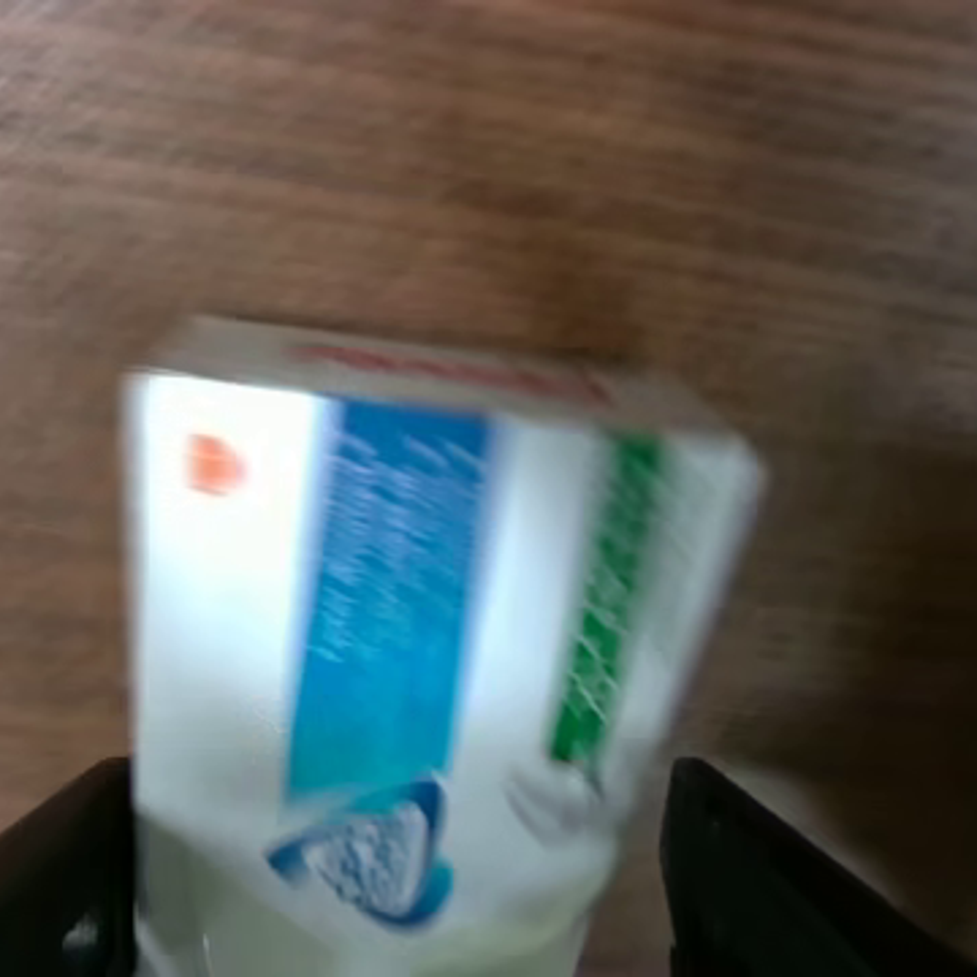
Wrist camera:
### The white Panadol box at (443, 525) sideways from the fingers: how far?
Right 0.3 cm.

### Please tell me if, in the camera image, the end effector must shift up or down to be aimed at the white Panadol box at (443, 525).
Up.

